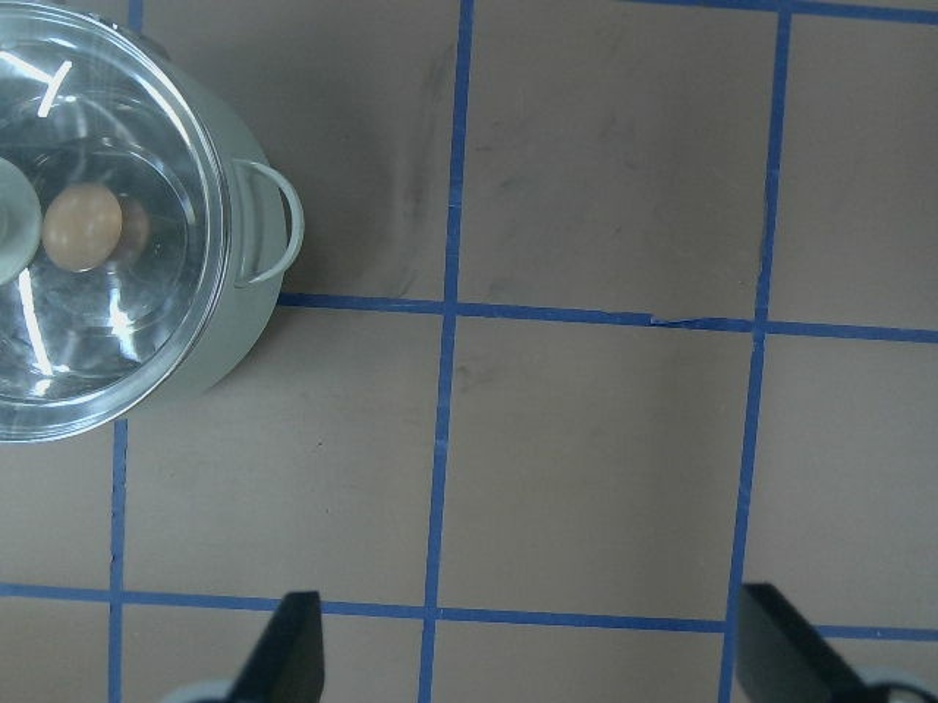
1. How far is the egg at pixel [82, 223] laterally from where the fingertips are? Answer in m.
left: 0.261
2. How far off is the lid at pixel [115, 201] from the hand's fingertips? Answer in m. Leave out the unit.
0.406
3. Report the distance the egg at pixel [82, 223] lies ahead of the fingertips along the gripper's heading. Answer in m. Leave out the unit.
0.282
